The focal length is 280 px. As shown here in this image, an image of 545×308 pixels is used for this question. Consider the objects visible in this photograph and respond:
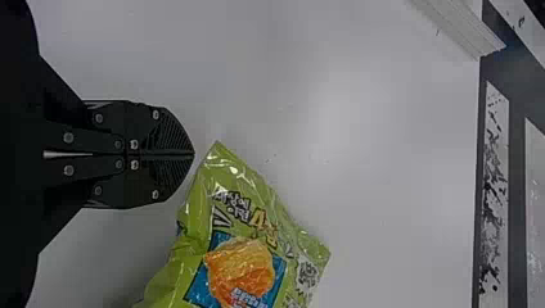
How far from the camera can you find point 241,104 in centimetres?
26.0

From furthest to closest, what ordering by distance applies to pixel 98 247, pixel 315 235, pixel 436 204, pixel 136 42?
pixel 436 204
pixel 315 235
pixel 136 42
pixel 98 247

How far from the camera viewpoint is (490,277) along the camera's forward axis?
1915mm

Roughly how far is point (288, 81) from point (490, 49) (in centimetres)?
45.0

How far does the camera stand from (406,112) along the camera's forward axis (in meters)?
0.392

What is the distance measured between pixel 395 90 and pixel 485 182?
2183mm

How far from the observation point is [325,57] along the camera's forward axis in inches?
12.81

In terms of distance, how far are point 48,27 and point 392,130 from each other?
1.192 ft

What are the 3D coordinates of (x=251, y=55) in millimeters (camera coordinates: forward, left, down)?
(273, 25, -95)

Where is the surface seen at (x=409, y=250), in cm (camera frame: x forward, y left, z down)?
(35.5, -17.0, 12.6)

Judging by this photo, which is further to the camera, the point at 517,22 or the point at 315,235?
the point at 517,22

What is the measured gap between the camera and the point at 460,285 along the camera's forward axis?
0.403 m

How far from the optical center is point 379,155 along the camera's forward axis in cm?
35.0

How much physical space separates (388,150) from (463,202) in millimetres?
186

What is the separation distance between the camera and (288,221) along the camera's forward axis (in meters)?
0.255

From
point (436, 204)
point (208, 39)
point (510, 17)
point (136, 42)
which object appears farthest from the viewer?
point (510, 17)

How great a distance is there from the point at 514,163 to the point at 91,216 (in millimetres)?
3052

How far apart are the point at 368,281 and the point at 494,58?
2927 mm

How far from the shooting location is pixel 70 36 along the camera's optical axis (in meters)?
0.197

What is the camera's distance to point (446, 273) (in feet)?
1.274

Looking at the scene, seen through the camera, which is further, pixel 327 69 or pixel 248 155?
pixel 327 69

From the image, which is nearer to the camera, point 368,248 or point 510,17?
point 368,248

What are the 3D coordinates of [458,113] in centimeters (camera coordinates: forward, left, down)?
(46.6, -30.5, -6.6)
